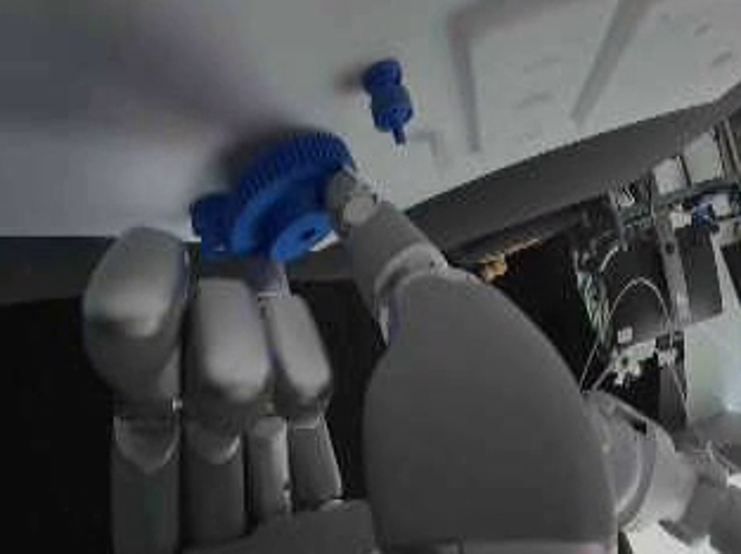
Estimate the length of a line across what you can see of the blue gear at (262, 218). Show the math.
Real size ≈ 7.1 cm
Edge pixels: (214, 254), (349, 154)
Size in pixels = √((349 − 214)² + (254 − 154)²) = 168 px
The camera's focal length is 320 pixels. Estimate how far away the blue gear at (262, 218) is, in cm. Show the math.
Distance = focal length × real size / size in pixels = 320 × 7.1 / 168 = 13.5 cm
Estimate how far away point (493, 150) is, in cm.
17.2
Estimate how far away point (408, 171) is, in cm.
18.2
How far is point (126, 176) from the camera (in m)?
0.097
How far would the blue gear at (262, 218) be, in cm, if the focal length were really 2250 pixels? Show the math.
Distance = focal length × real size / size in pixels = 2250 × 7.1 / 168 = 95.1 cm
